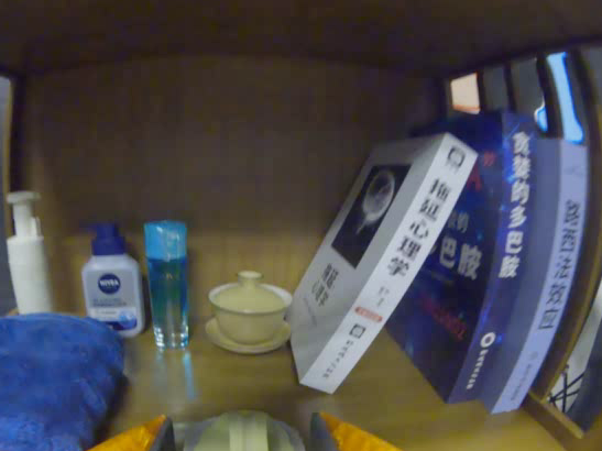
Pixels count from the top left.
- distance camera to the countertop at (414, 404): 25.4 cm
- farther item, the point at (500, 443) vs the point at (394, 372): the point at (394, 372)
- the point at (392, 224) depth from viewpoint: 26.7 cm
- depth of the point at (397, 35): 30.8 cm
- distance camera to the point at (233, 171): 40.1 cm
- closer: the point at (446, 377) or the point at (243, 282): the point at (446, 377)
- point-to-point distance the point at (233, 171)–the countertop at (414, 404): 32.7 cm
